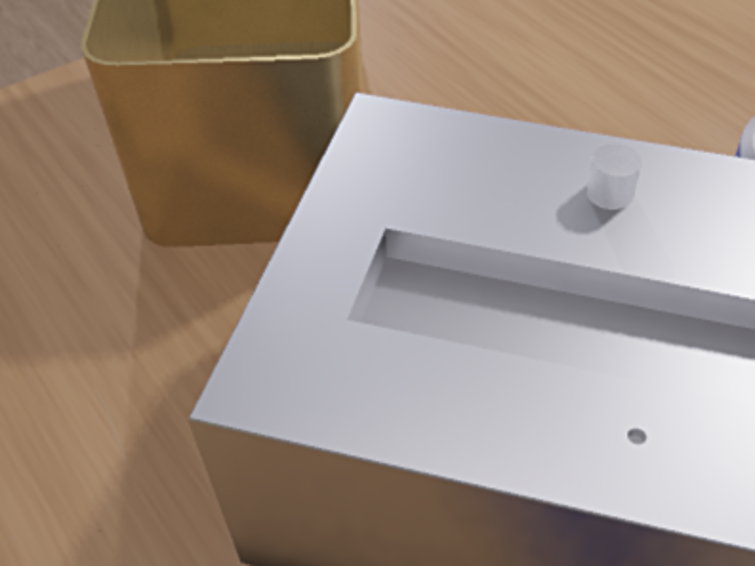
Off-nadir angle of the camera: 42 deg
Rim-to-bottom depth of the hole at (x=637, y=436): 3 mm
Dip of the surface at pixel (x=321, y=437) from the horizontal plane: 1 deg
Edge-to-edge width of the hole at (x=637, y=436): 5 mm
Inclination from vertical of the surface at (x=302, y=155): 0 deg
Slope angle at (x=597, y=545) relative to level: 90 deg
